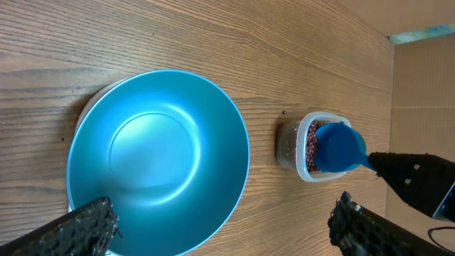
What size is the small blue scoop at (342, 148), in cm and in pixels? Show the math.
Real span: about 8.3 cm
Edges: (340, 122), (344, 170)
Span in the image = sqrt((344 - 340)^2 + (170 - 122)^2) = 48 px
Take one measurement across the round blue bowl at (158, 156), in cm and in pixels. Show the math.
Real span: about 16.4 cm
Edges: (67, 162), (249, 162)
Span in the image = 249 - 67 = 182 px
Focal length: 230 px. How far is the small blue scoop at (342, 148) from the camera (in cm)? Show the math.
Distance = focal length * real span / span in the image = 230 * 8.3 / 48 = 39.8 cm
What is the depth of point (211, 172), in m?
0.280
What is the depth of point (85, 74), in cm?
24.8
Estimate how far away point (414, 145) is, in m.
0.713
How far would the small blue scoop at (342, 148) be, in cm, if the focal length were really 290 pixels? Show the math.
Distance = focal length * real span / span in the image = 290 * 8.3 / 48 = 50.1 cm
